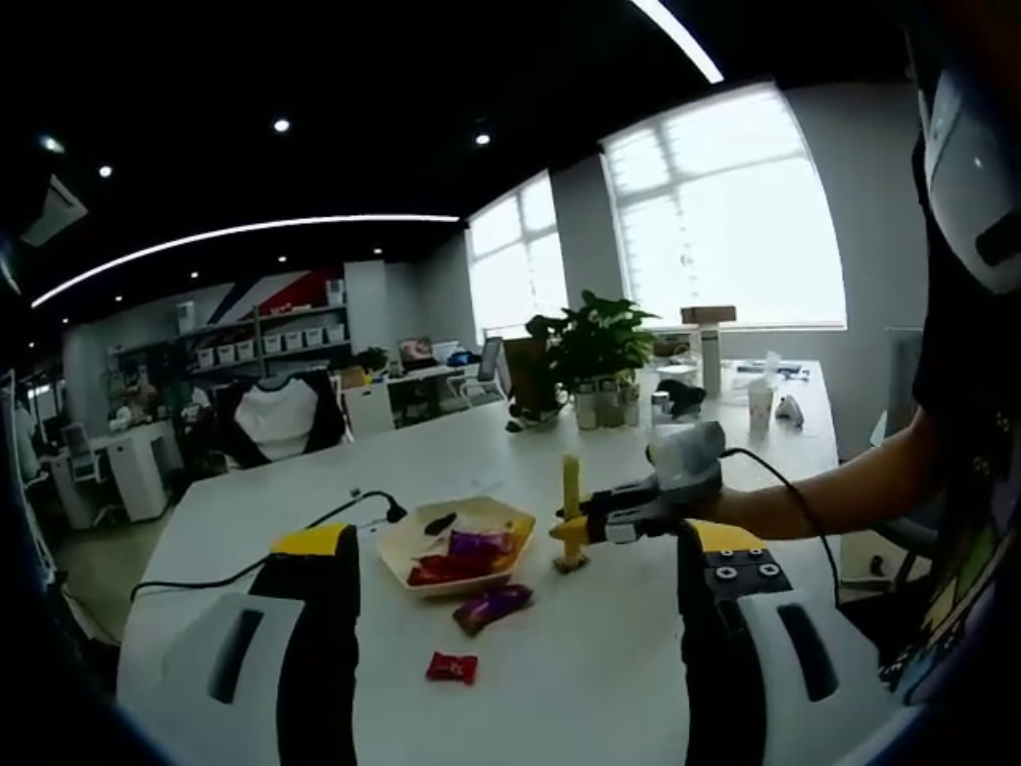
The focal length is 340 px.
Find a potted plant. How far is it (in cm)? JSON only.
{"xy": [597, 343], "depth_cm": 89.5}
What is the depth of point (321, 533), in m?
0.093
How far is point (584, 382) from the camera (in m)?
0.874
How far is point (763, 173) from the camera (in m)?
1.434
